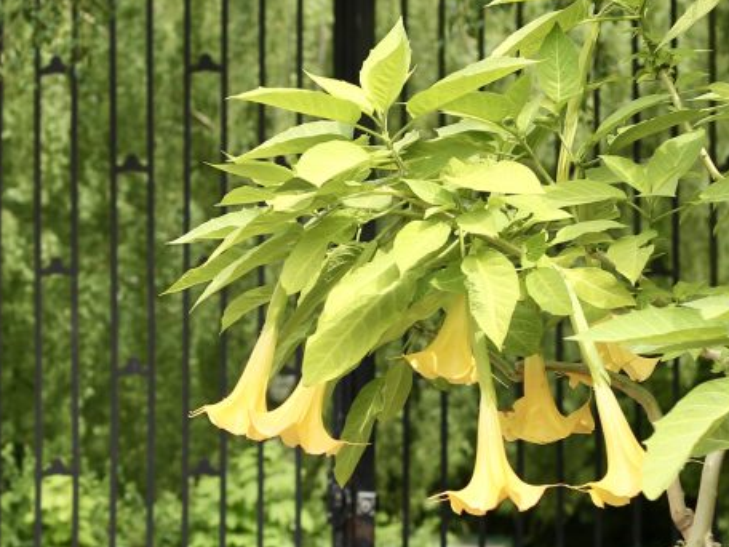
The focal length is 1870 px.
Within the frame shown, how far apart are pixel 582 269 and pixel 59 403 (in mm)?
10760

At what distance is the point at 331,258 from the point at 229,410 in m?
0.21

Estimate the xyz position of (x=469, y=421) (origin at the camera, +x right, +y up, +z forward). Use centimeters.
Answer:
(61, -86, 1089)

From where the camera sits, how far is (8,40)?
5560 millimetres

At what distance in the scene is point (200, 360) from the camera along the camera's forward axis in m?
11.5

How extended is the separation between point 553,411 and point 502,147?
1.13 feet

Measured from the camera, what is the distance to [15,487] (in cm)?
1183

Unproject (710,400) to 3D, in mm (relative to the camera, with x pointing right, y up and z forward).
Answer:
(321, -118, 1725)

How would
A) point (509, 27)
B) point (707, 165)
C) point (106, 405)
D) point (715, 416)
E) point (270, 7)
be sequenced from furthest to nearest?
point (106, 405) > point (270, 7) > point (509, 27) > point (707, 165) > point (715, 416)

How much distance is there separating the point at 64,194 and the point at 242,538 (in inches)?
114

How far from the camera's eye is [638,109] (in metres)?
2.18

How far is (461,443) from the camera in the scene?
35.4ft

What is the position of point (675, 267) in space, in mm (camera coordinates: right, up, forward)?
(922, 17, 5522)

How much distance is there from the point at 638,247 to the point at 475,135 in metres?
0.22

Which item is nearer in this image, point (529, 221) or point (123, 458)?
point (529, 221)

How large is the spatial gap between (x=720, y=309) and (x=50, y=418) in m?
11.5

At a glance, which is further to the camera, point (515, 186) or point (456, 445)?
point (456, 445)

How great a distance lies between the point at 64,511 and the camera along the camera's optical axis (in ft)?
37.5

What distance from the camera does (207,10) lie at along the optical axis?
10857 mm

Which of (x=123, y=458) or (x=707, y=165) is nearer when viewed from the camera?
(x=707, y=165)

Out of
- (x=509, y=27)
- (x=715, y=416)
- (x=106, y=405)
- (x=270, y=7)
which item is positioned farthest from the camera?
(x=106, y=405)

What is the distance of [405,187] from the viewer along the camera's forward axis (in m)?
1.87

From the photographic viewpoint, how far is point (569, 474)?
1124cm
